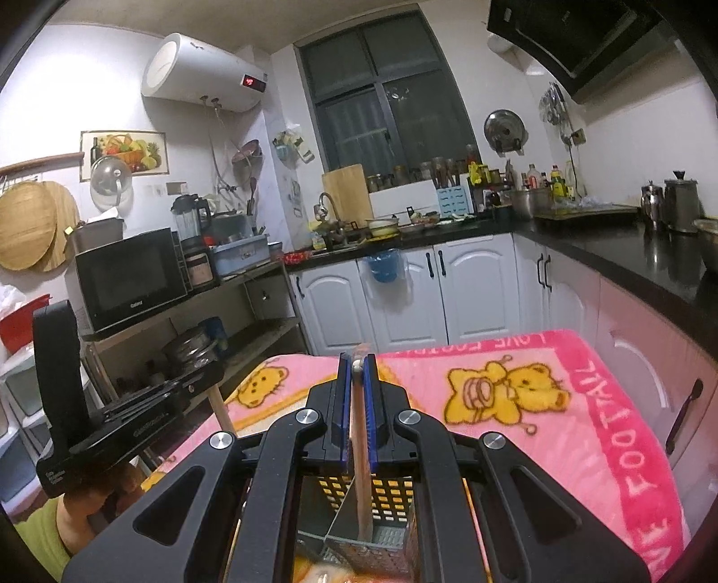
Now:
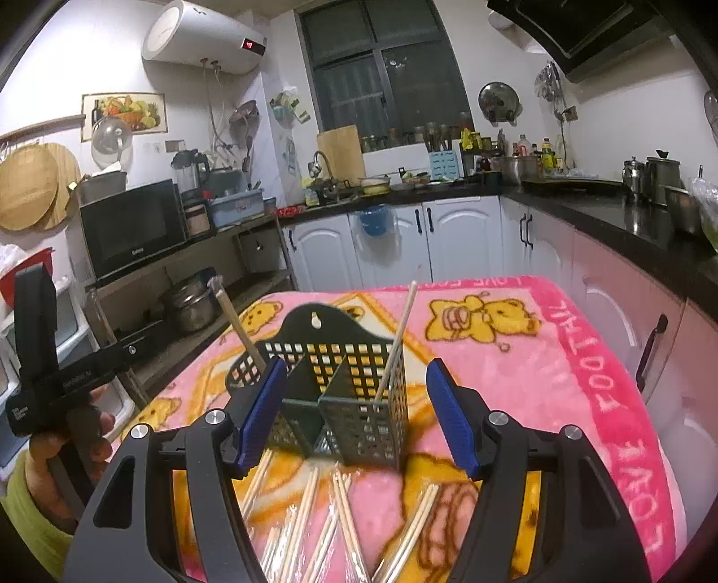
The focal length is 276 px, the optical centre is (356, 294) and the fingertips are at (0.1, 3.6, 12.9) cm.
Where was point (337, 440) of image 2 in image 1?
[346, 559]
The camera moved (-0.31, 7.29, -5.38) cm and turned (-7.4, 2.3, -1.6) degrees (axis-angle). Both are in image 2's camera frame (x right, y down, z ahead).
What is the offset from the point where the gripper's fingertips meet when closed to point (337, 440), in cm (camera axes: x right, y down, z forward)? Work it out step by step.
In image 1: (346, 559)
Lens distortion: too large to triangulate
Depth ~ 24.4 cm
Right of the camera ~ -1.9 cm
Down from the camera ~ 14.3 cm
Offset = (right, down, depth) - fingertips = (-1.9, 14.3, 24.4) - (0.1, 3.6, 12.9) = (-2.0, 10.7, 11.5) cm
Between the fingers? no
